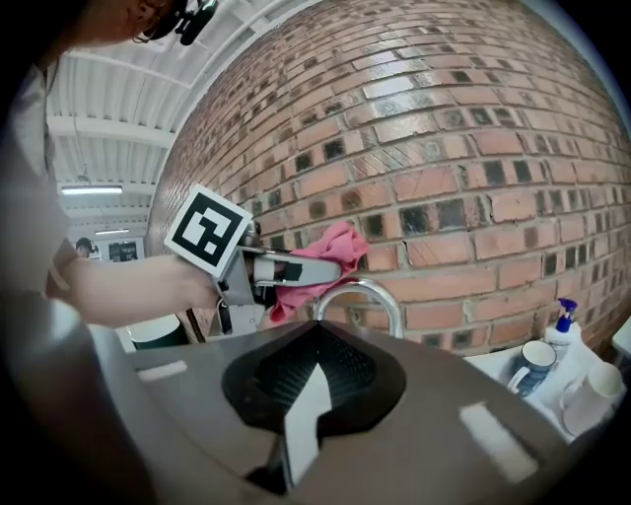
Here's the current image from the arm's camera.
> In this picture, how far from the camera is the faucet located at 383,294?
19.4 cm
> In this picture, how far from the camera is pixel 370,316?
28.6 cm
> In this picture, how far from the camera is pixel 368,343?
7.0 cm
> In this picture, how far from the camera is pixel 317,162?
30.5 cm
